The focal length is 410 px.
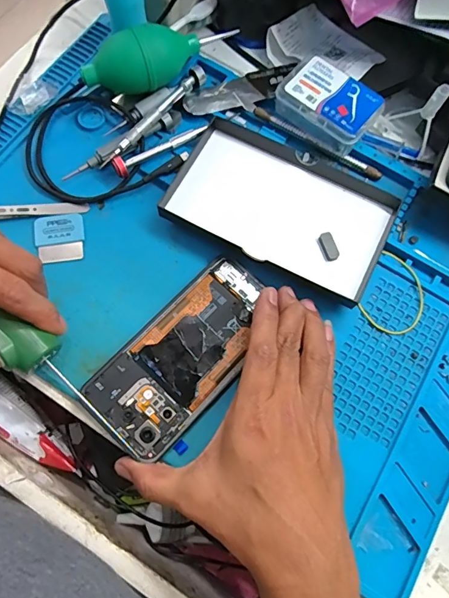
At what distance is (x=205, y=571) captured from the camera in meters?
0.363

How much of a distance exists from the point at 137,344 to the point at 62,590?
16.4 cm

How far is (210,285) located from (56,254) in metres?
0.130

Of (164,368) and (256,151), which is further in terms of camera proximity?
(256,151)

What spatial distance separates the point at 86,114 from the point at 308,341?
28.2 cm

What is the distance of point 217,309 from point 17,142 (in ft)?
0.781

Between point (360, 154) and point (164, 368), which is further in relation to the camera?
point (360, 154)

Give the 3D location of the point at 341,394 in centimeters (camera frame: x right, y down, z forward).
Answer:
(9.0, 7.4, 31.8)

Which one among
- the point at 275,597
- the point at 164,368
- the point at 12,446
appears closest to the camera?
the point at 275,597

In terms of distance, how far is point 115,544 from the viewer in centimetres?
30.3

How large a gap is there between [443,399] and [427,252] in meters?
0.124

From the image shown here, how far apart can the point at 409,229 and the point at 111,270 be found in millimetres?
259

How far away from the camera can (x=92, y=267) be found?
34.1cm

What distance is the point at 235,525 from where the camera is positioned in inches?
9.59

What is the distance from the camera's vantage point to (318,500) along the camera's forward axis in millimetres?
248

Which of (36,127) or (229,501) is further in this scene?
(36,127)

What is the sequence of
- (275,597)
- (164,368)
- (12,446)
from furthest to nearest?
(12,446), (164,368), (275,597)

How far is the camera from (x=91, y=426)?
0.304 m

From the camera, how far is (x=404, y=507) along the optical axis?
0.294m

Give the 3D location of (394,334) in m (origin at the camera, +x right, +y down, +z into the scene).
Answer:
(0.138, 0.029, 0.335)

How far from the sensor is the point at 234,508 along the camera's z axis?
0.246 meters

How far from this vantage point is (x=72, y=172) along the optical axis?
0.357 m

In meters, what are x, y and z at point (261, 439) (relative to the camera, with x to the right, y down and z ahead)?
(0.023, 0.087, 0.255)
